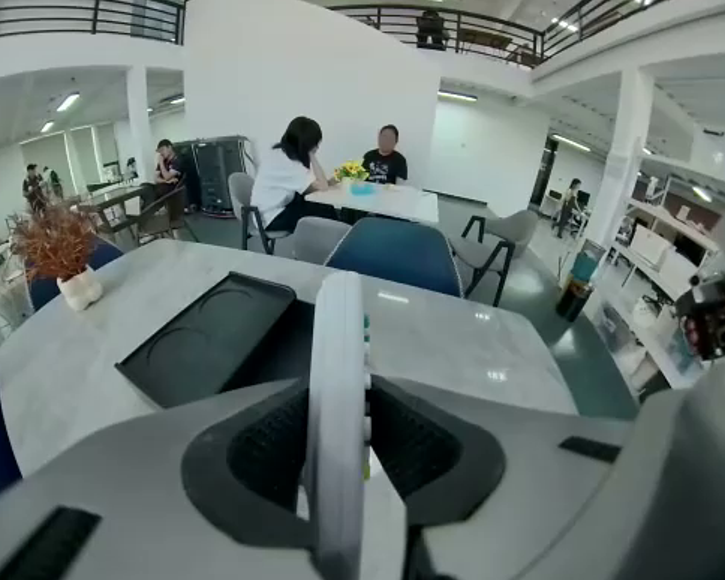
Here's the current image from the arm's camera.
Q: Tell me whether point x=298, y=243 is closer to the camera than point x=170, y=128.
A: Yes.
Q: Now find how far point x=158, y=387 is from point x=417, y=351. No need to be exact.
A: ~0.37 m.
Q: Say how far point x=448, y=315 is from point x=192, y=105. No need to be exact.
A: ~4.19 m.
Q: Work out how far point x=192, y=105 is from the camera's viewpoint. No need to be exact.
A: ~2.15 m.
Q: Q: distance between point x=271, y=295 and point x=170, y=128? No need to be exact.
A: ~5.18 m.
Q: Depth reading at point x=417, y=351? No need to be exact.
A: ~0.38 m.
Q: Tell me which of point x=271, y=295 and point x=448, y=315 sits nearer to the lens.
A: Point x=271, y=295.
Q: How far back from the lens is point x=158, y=387? No need to be exact.
A: ~0.18 m.
